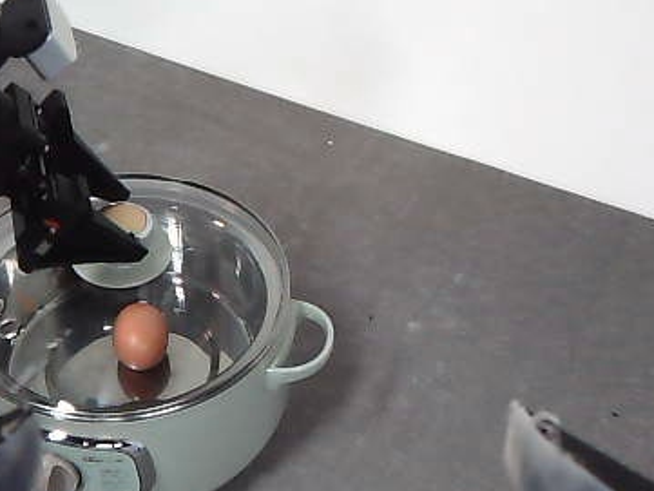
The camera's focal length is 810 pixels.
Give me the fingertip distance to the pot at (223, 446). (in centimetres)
43.7cm
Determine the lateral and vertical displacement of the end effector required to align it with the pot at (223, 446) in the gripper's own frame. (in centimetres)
left: 4.6cm, down: 24.2cm
